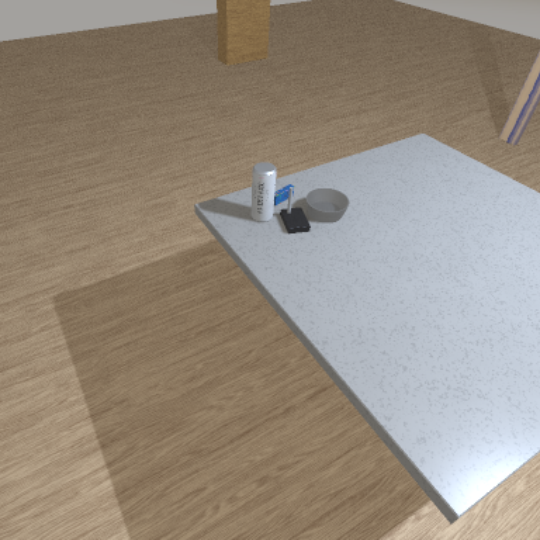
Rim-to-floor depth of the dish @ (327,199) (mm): 33 mm
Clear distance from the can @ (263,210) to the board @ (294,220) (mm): 19 mm
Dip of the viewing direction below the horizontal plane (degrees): 44°
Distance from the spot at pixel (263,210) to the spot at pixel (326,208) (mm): 172 mm
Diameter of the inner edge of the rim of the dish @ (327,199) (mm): 96 mm
